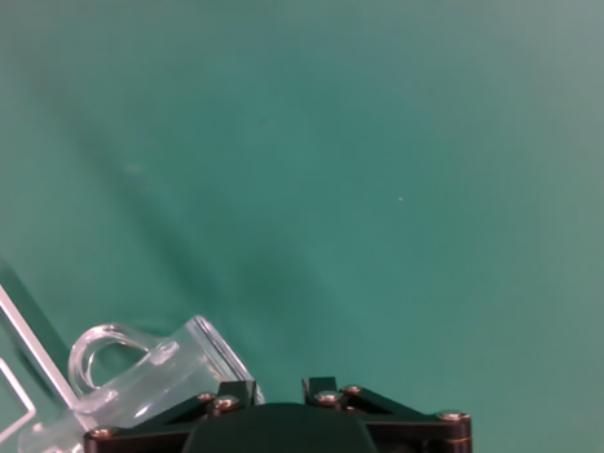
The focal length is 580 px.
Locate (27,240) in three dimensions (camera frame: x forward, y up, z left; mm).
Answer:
(405, -10, 192)

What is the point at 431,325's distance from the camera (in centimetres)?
41.8

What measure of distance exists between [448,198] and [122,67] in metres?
0.247

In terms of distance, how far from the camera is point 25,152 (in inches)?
15.93

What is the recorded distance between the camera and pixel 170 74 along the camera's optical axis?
1.344 ft

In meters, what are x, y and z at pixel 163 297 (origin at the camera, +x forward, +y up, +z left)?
(0.410, -0.050, 0.098)

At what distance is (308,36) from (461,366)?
0.843ft

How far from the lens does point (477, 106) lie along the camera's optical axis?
41.9cm

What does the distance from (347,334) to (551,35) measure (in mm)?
255

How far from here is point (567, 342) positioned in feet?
1.386

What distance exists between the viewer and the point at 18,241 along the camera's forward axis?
0.405 metres

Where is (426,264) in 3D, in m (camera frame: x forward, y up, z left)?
(0.418, -0.027, -0.088)

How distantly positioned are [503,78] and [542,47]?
0.114ft

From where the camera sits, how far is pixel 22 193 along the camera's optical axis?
405 mm

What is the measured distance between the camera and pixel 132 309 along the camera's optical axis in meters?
0.409

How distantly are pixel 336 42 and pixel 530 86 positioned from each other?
0.461 feet

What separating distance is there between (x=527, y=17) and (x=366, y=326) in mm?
245

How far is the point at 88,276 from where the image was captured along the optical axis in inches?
16.02
